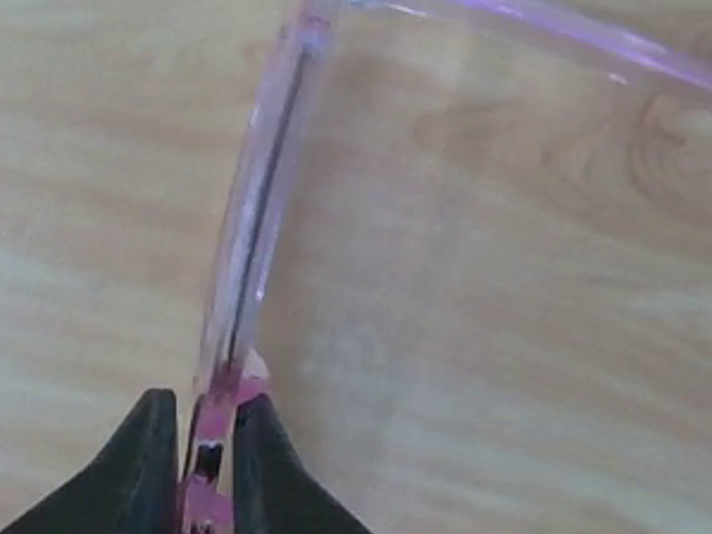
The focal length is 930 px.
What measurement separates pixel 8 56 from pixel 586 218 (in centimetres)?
10.9

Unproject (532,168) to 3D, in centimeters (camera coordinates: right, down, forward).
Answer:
(3.2, -1.8, 17.5)

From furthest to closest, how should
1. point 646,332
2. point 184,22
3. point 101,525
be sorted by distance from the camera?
point 646,332, point 184,22, point 101,525

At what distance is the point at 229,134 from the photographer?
6.49 inches

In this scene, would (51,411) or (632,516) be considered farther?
(632,516)

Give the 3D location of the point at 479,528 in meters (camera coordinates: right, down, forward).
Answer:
(0.024, 0.051, 0.184)

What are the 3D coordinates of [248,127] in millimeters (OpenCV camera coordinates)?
(-19, -25, 165)

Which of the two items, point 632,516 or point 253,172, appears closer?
point 253,172

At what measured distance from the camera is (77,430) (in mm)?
168

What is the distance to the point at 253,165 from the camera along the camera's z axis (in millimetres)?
166

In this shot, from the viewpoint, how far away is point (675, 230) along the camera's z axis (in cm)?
18.1

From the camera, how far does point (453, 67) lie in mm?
170

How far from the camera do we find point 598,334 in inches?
7.16

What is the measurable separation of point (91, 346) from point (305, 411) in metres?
0.042

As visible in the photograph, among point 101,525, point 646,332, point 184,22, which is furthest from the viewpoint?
point 646,332

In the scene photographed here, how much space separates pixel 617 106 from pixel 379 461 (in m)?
0.079

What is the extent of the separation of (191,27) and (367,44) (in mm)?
31

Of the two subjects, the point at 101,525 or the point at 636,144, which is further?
the point at 636,144

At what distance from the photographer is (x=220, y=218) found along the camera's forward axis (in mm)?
167

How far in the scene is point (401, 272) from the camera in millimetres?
174

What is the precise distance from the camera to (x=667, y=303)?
0.183m

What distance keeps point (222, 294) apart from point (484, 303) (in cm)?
4.9

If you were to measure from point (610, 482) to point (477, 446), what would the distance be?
0.028 metres
